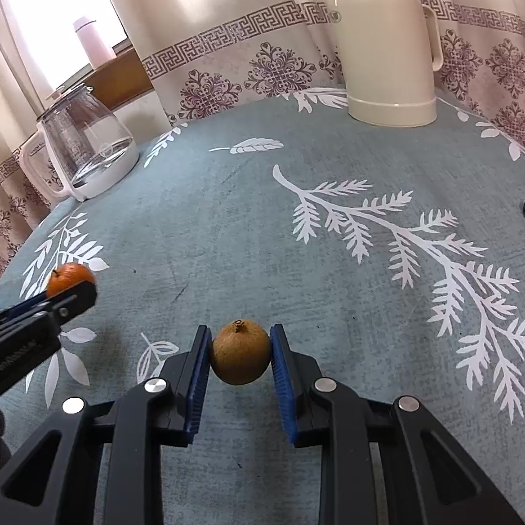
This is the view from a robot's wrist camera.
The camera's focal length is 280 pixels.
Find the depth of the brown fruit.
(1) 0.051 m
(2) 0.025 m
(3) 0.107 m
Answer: 3
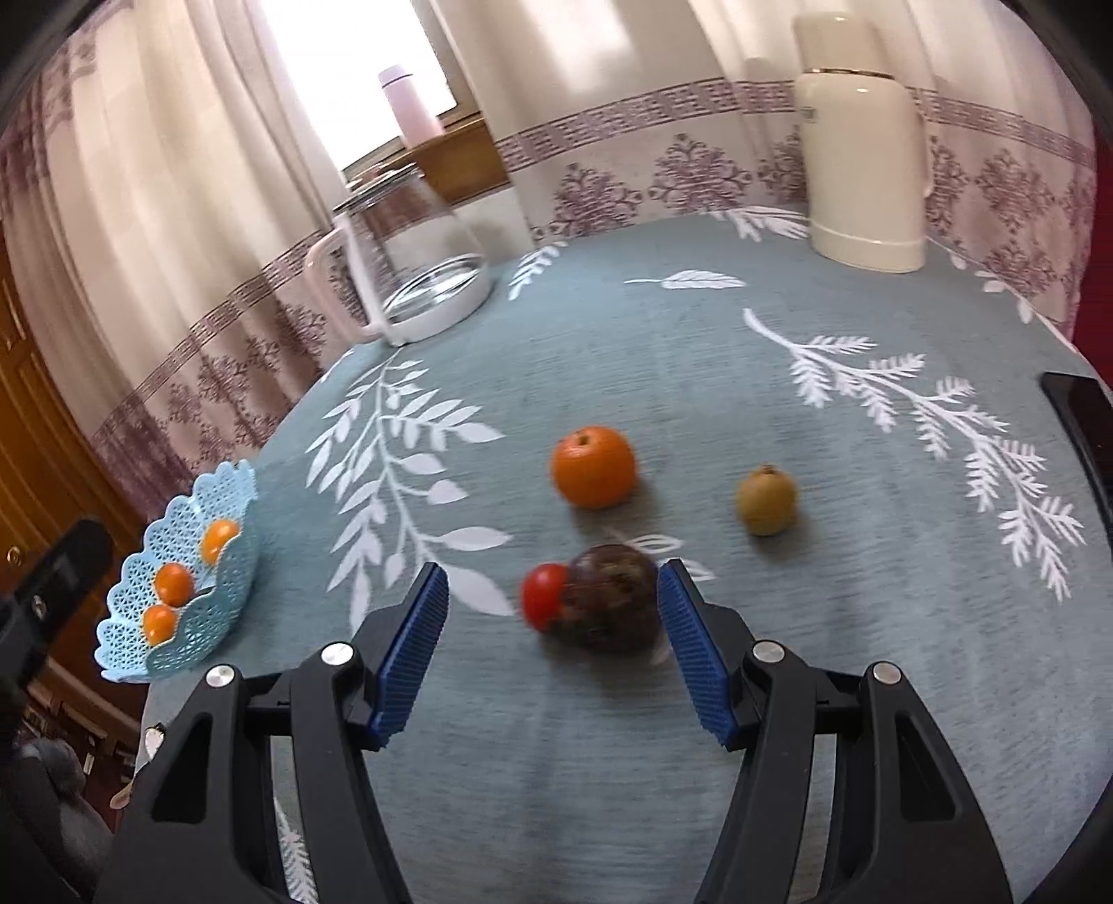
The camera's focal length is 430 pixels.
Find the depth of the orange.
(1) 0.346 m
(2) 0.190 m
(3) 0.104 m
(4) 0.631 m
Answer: 2
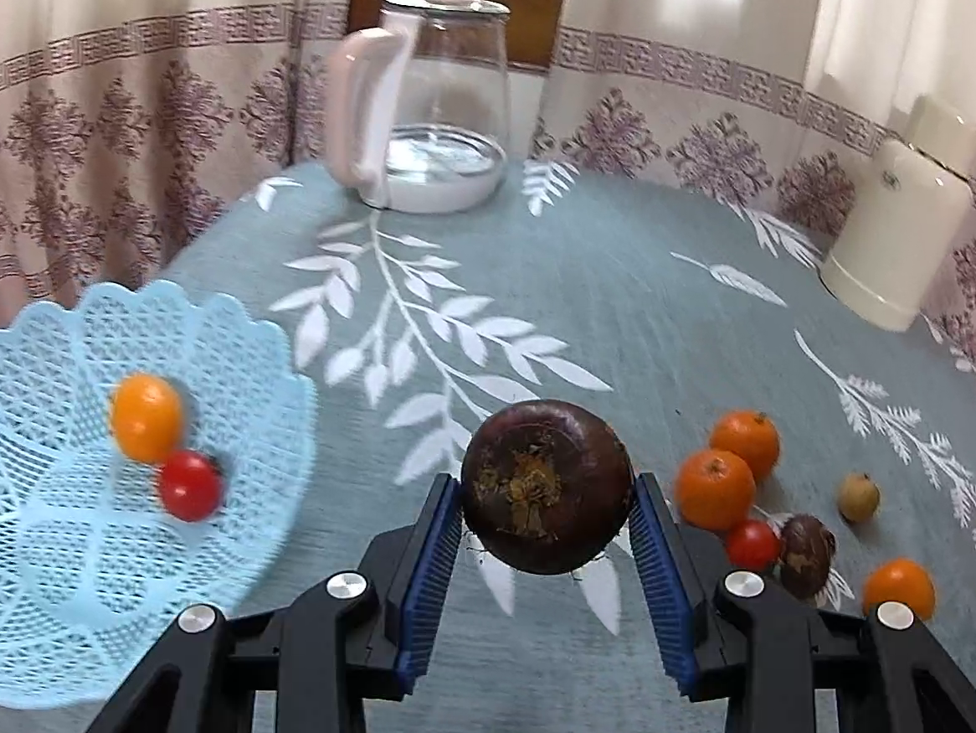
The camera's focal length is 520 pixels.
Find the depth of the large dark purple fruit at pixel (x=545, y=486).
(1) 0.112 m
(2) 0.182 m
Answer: 1
